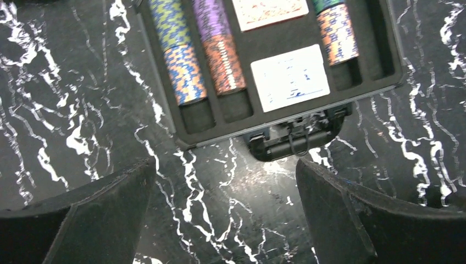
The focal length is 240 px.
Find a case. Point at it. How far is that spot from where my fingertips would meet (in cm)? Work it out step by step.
Where the fingertips would meet: pixel (224, 162), depth ≈ 14.9 cm
Case: pixel (225, 116), depth ≈ 32.9 cm
Forward = object depth − fingertip depth = 32.9 − 14.9 = 18.0 cm
Right of the fingertips ≈ -0.2 cm
Down from the fingertips ≈ -4.2 cm
Total distance = √(forward² + right² + down²) = √(18.0² + (-0.2)² + (-4.2)²) = 18.5 cm
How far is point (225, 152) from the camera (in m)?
0.363
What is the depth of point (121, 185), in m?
0.103
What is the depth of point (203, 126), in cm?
32.8
